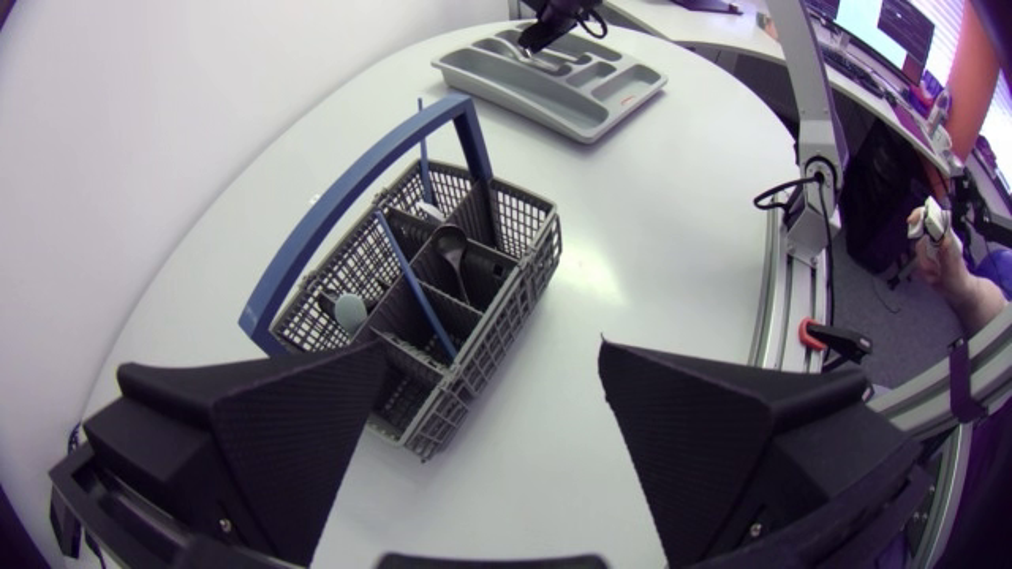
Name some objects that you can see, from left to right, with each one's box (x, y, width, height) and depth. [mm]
1. blue plastic stick: [239, 93, 254, 261]; 159 mm
2. gray cutlery tray: [432, 28, 235, 116]; 528 mm

